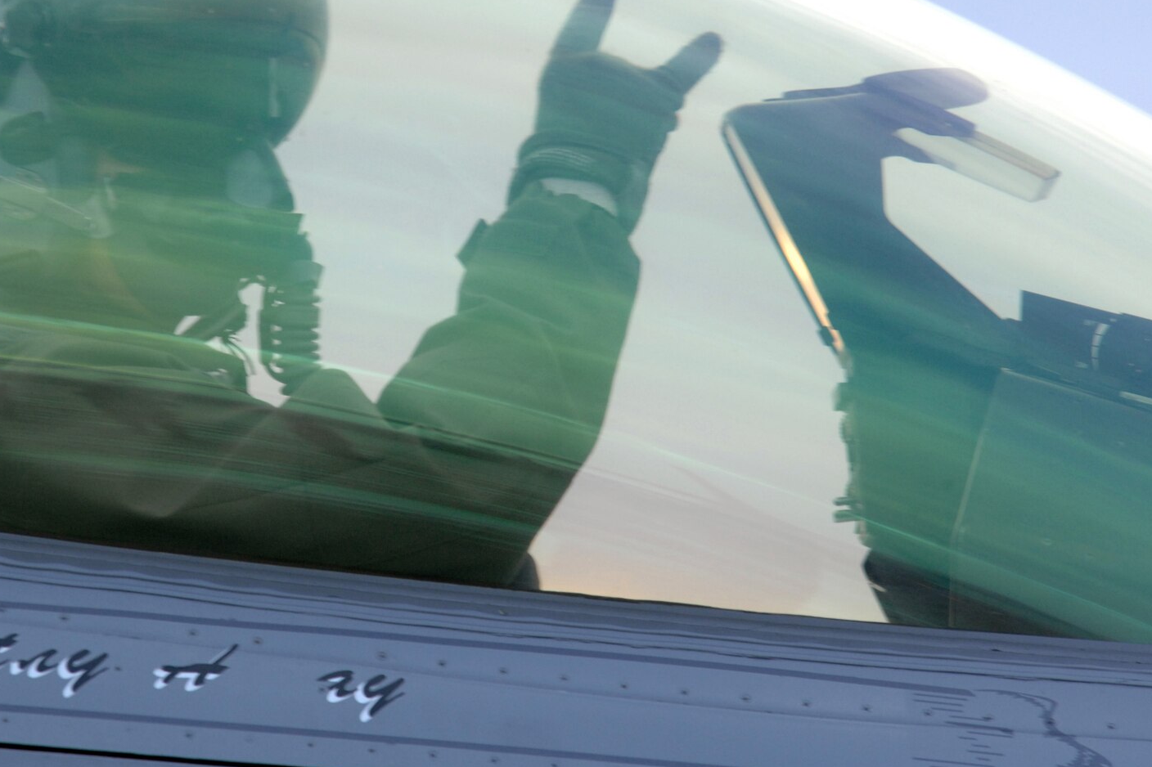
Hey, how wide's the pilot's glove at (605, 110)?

~9.6 centimetres.

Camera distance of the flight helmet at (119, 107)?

~105.3 centimetres.

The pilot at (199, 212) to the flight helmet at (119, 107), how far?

~9.3 centimetres.

